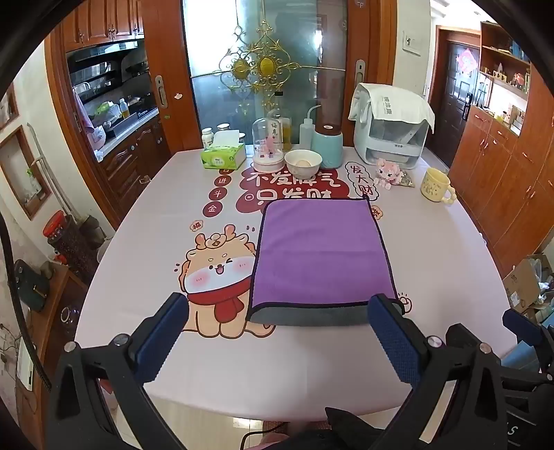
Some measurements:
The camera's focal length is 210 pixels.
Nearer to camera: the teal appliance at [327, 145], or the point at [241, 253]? The point at [241, 253]
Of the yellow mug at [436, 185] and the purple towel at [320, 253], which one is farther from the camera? The yellow mug
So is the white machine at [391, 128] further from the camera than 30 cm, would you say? Yes
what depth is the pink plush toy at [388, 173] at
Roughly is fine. 57 cm
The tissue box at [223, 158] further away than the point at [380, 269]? Yes
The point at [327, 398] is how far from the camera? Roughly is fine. 26 cm
